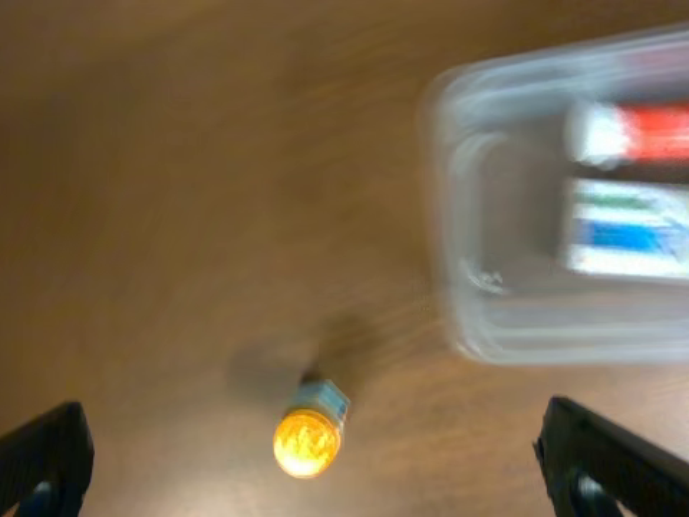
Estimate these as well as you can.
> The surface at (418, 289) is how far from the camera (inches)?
around 12.3 in
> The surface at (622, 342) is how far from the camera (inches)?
around 11.7 in
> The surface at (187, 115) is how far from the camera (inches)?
around 12.9 in
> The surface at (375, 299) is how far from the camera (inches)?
around 12.5 in
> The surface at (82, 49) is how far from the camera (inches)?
around 13.2 in
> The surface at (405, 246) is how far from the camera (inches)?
around 12.3 in
